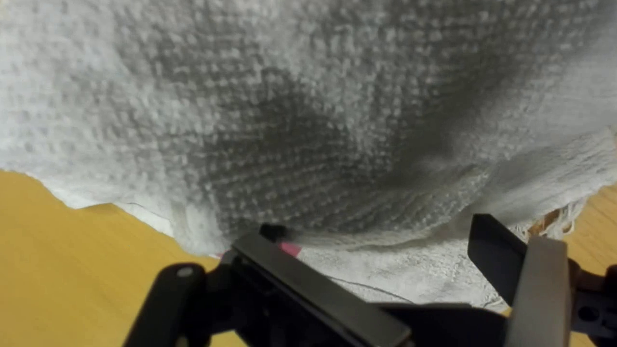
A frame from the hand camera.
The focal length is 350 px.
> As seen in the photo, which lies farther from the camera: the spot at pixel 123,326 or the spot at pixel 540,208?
the spot at pixel 123,326
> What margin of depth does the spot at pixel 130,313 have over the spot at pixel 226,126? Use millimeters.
216 mm
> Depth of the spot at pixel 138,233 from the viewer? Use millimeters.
276 mm
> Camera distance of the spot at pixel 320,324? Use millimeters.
79 mm
